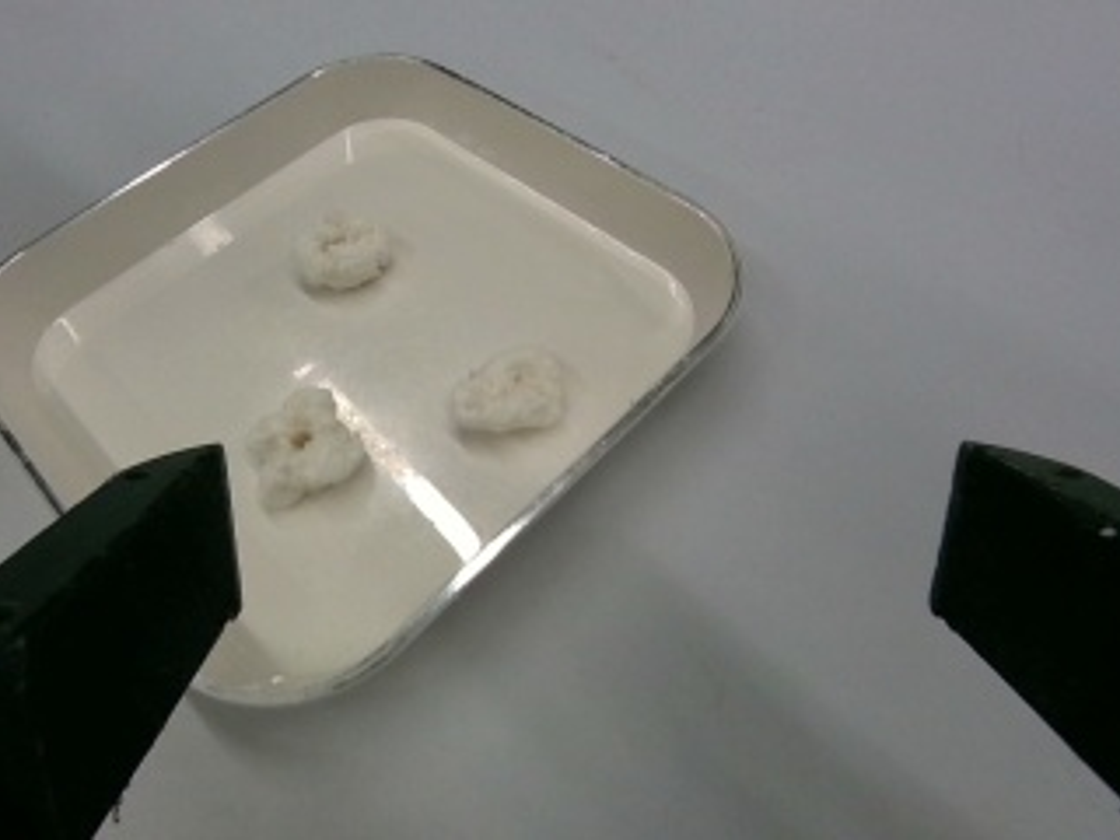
Operator: Looking at the gripper camera image, is the puffy white ball seen at (x=306, y=449) narrower than 4 centimetres? True or false?
Robot: True
Operator: Right or left? Which way must the puffy white ball seen at (x=306, y=449) be moved for it to appear horizontally centred in the photo?
Robot: Right
Operator: With respect to the tray seen at (x=145, y=330), what is the relative position of the puffy white ball seen at (x=306, y=449) along the camera's left/right, up/down and forward/back axes? Roughly is fine.
Robot: 5 centimetres right; 3 centimetres down; 4 centimetres back
